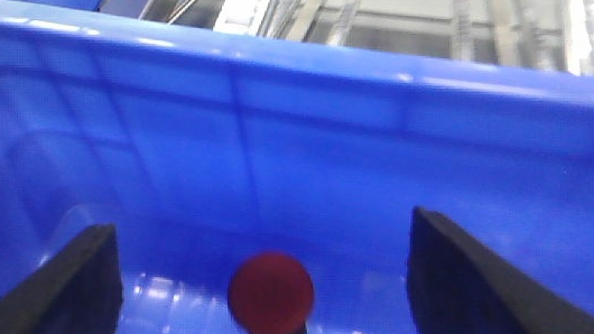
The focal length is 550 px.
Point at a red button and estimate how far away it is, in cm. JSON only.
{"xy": [271, 294], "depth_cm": 23.8}
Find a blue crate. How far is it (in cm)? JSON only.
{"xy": [49, 121], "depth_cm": 28.9}
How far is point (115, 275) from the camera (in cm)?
11.4
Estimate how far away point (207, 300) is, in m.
0.31
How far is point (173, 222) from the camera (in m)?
0.34
